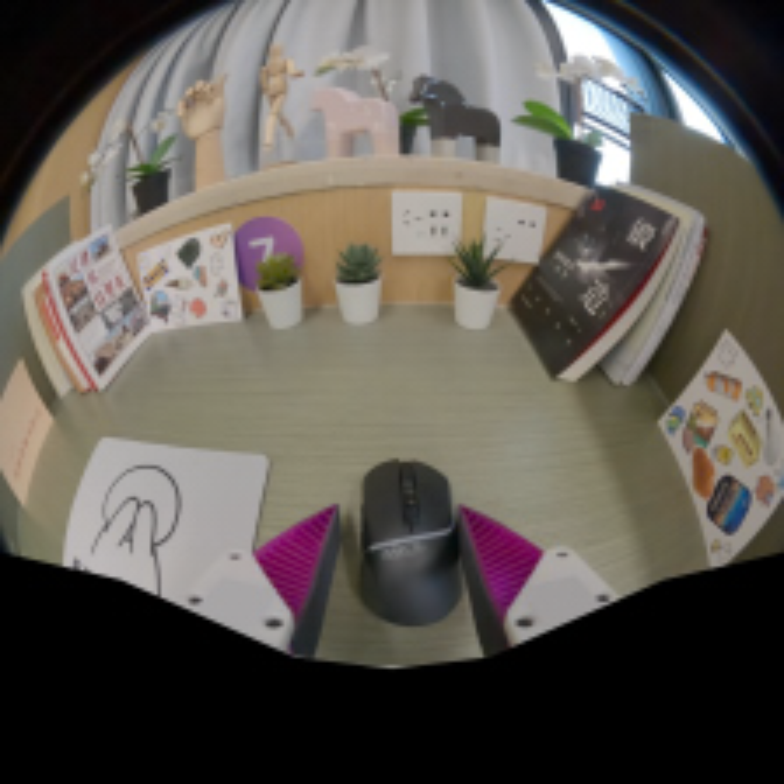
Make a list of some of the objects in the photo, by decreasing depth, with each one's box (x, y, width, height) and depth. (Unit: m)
1. sticker sheet: [136, 224, 106, 108], 0.363 m
2. small potted succulent: [336, 245, 46, 81], 0.348 m
3. purple round card: [234, 217, 70, 73], 0.347 m
4. small potted succulent: [256, 256, 45, 73], 0.340 m
5. white power outlet: [392, 192, 70, 64], 0.337 m
6. white power outlet: [483, 196, 63, 66], 0.335 m
7. small potted succulent: [448, 242, 56, 87], 0.333 m
8. black book: [511, 186, 168, 196], 0.243 m

